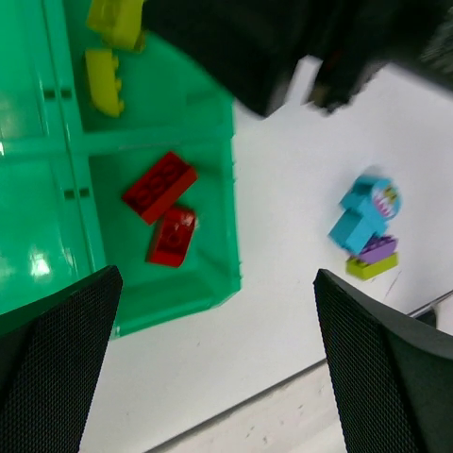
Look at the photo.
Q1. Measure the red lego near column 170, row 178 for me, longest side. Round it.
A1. About 0.06 m.

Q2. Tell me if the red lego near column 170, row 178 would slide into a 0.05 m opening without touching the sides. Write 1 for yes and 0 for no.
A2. 1

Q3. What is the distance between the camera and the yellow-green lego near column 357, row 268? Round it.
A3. Estimated at 0.48 m.

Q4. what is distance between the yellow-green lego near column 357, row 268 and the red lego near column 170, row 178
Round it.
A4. ~0.28 m

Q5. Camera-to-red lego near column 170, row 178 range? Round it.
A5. Approximately 0.33 m.

